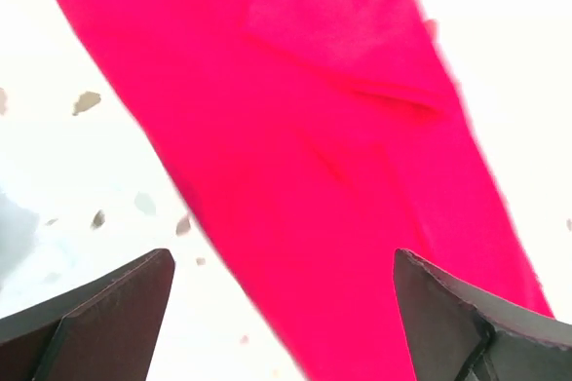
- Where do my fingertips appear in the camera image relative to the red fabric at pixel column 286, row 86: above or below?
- In the camera image, the fingertips are below the red fabric at pixel column 286, row 86.
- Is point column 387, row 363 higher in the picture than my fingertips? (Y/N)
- N.
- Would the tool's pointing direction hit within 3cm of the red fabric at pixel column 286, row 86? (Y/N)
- Y.
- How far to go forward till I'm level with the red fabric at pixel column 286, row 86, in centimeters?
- The red fabric at pixel column 286, row 86: 14.3cm.
